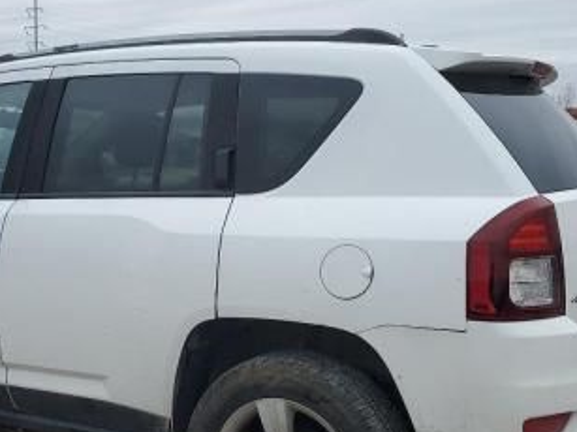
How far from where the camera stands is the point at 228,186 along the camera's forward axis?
11.0 ft

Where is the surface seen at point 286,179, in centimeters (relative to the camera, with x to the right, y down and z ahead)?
(-1, -12, 327)

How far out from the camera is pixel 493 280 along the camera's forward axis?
112 inches

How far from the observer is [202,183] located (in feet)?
11.2

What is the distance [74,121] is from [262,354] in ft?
4.03

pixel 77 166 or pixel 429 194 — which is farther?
pixel 77 166

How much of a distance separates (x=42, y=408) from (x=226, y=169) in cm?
119

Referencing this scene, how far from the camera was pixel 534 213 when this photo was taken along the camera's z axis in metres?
2.93

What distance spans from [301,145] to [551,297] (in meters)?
0.94

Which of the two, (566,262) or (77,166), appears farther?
(77,166)

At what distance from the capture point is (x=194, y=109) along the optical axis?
3.54 metres

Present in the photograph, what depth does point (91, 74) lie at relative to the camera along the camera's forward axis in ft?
12.5

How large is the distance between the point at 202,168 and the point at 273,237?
18.1 inches

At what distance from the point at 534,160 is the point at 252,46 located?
41.7 inches

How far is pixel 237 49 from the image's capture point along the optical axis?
355cm

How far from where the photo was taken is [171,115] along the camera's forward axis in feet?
11.8

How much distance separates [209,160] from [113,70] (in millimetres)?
643

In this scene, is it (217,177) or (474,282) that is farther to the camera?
(217,177)

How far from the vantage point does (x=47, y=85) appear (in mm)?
3907

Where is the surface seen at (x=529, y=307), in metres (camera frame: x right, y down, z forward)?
(0.70, 0.27, 2.91)

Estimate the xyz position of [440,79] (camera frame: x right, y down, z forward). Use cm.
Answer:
(48, -43, 321)
